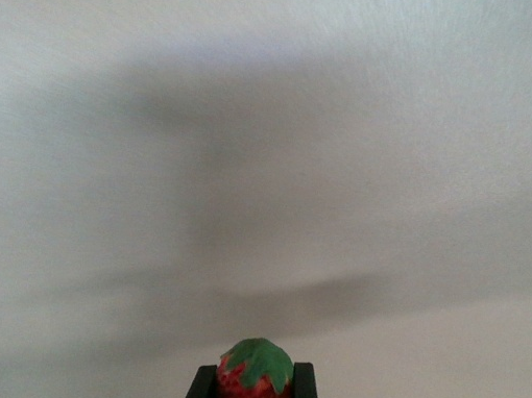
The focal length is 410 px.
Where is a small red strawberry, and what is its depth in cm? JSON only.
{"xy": [255, 371], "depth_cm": 13.7}
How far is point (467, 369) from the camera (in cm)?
22.3
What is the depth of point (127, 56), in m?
0.160
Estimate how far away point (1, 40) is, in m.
0.160
